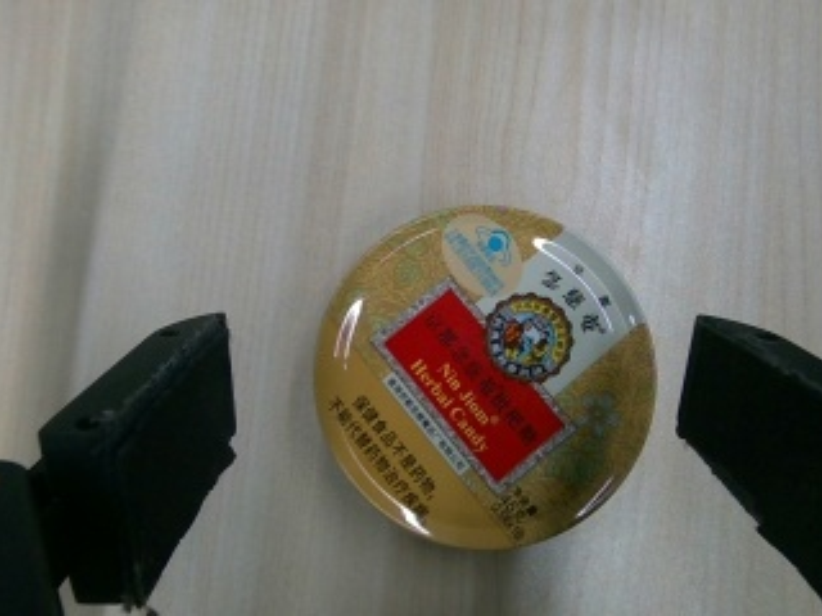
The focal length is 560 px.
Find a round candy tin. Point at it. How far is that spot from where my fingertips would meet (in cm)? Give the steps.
Where the fingertips would meet: pixel (459, 340), depth ≈ 11.2 cm
Round candy tin: pixel (486, 378), depth ≈ 11.4 cm
Forward = object depth − fingertip depth = 11.4 − 11.2 = 0.2 cm
Right of the fingertips ≈ 0.6 cm
Down from the fingertips ≈ 0.8 cm
Straight-line distance = √(forward² + right² + down²) = √(0.2² + 0.6² + 0.8²) = 1.0 cm
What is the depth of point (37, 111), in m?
0.14
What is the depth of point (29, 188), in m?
0.14
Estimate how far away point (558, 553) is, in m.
0.13
